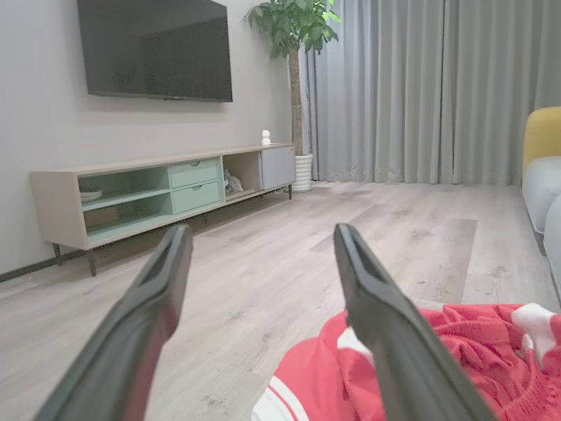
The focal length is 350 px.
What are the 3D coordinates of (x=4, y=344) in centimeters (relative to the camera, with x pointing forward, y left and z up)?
(110.4, 92.0, -44.9)

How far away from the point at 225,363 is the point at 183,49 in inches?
82.17

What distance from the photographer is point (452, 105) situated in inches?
135.27

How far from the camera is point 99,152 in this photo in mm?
1998

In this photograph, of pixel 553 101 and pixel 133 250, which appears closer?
pixel 133 250

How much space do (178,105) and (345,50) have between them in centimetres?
218.5

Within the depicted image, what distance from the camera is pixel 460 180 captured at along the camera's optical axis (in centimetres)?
352.0

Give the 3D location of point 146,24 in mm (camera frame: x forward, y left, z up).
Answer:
(2071, 810, 1129)

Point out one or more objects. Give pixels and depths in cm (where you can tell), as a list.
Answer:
- low console [147, 199]
- dark television [154, 35]: 213.1 cm
- white pot [301, 172]: 350.6 cm
- potted tree [296, 14]: 307.3 cm
- pale wood floor [263, 274]: 160.4 cm

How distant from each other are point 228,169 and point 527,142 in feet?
7.334

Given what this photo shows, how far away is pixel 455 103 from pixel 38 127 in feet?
11.196

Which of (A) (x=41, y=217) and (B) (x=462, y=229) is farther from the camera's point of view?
(B) (x=462, y=229)

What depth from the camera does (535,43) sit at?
302.9 centimetres

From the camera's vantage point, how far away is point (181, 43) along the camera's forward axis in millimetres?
2322

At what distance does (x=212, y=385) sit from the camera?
36.13 inches

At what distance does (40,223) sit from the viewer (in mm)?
1747

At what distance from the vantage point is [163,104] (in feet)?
7.745

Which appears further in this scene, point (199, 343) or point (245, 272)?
point (245, 272)
